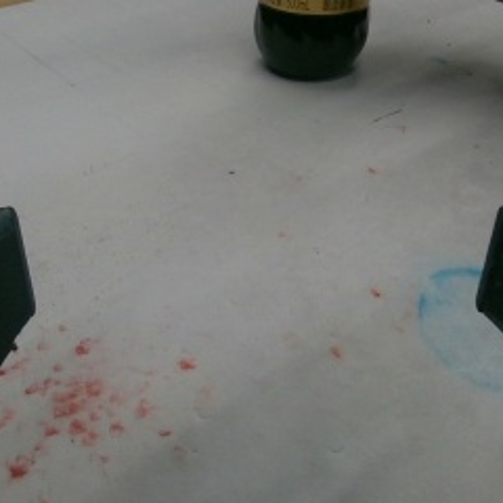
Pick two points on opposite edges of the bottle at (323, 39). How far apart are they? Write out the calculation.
True span ≈ 6.2 cm
Opposite edges: (256, 39), (365, 39)
Span in pixels = 365 - 256 = 109 px
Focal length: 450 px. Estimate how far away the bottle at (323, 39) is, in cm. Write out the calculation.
Distance from the camera = focal length × true span / span in pixels = 450 × 6.2 / 109 = 25.6 cm
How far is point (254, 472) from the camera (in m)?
0.117
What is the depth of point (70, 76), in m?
0.272
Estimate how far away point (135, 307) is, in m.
0.153
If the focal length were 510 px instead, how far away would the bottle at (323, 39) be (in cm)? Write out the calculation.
Distance from the camera = focal length × true span / span in pixels = 510 × 6.2 / 109 = 29.0 cm
